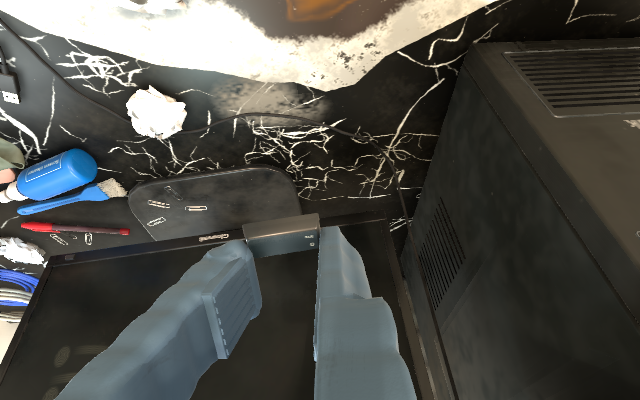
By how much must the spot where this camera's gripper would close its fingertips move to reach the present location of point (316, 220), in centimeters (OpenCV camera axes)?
(-0.3, -2.1, -1.7)

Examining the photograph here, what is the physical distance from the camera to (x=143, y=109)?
0.372 m

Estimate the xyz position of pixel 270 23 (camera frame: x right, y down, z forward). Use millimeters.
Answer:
(-46, -164, 341)

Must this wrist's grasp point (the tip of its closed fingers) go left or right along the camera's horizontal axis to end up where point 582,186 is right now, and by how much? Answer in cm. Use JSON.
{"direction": "right", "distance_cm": 16.8}

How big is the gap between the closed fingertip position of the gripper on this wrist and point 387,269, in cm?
25.4

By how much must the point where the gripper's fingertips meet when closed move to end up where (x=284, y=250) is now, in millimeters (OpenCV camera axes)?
(-19, -6, -10)

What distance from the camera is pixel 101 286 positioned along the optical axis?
0.458 m

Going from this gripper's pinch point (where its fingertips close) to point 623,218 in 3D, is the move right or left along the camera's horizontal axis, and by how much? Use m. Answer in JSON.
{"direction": "right", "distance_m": 0.180}

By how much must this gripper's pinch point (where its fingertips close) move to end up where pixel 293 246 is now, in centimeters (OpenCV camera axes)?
(-1.5, -0.8, -1.2)

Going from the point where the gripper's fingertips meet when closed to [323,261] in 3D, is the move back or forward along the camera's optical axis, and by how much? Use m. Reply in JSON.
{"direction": "back", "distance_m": 0.044}

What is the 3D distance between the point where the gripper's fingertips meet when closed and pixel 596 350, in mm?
181

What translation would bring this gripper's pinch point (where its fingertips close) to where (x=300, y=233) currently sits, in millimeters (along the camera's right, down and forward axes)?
(-11, -15, -18)

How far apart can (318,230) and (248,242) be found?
33 mm

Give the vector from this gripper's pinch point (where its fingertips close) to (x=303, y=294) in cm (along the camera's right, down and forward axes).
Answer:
(-2.1, 7.7, 22.8)

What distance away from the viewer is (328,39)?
0.357 m

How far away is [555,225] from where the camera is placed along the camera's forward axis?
0.257 m

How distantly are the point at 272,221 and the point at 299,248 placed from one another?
0.020 m

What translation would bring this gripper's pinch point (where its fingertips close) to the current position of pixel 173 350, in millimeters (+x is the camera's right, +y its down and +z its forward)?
(-51, 20, -68)

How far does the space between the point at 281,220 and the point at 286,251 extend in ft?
0.056

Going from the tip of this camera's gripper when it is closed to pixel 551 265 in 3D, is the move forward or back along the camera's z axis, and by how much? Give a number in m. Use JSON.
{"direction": "forward", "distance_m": 0.070}
